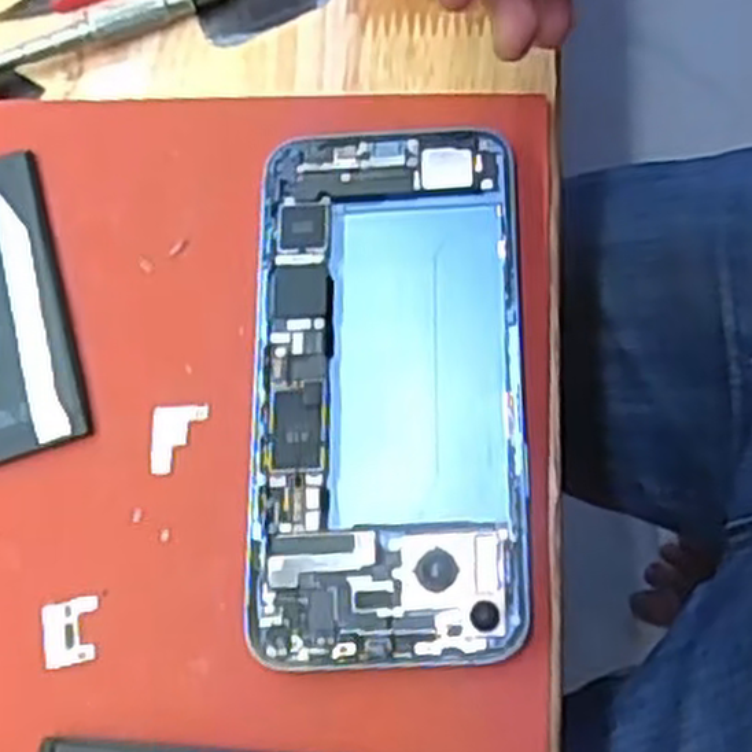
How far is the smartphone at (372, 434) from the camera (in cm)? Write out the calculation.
Opposite edges: (389, 134), (389, 669)
Physical size across the line of sight ~ 15.6 cm
Apparent size = 669 - 134 = 535 px
Focal length ~ 1060 px
Distance = focal length * physical size / apparent size = 1060 * 15.6 / 535 = 30.9 cm
